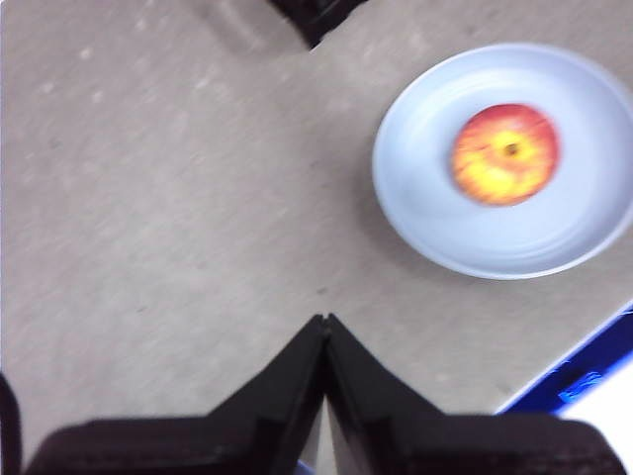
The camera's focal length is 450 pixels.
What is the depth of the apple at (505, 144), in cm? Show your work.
Actual size ≈ 7.4 cm
Edge pixels: (505, 104), (505, 204)
Apparent size = 204 − 104 = 100 px
Depth = focal length × actual size ÷ apparent size = 450 × 7.4 ÷ 100 = 33.3 cm
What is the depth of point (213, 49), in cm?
50.5
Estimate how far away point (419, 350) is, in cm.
35.6
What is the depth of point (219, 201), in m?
0.45
